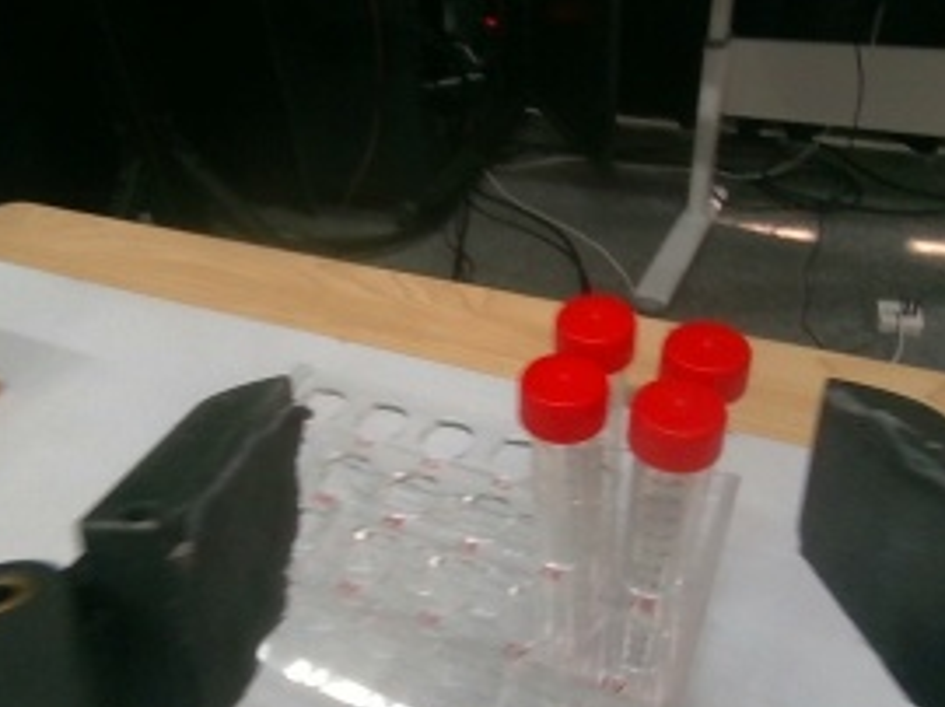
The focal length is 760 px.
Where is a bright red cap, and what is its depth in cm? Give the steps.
Location: (596, 316)
Edges: (558, 334), (635, 334)
Apparent span = 635 - 558 = 77 px
True span: about 1.9 cm
Distance from the camera = focal length * true span / apparent span = 760 * 1.9 / 77 = 18.8 cm
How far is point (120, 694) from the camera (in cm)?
6.8
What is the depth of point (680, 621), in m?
0.185
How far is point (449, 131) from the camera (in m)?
1.767
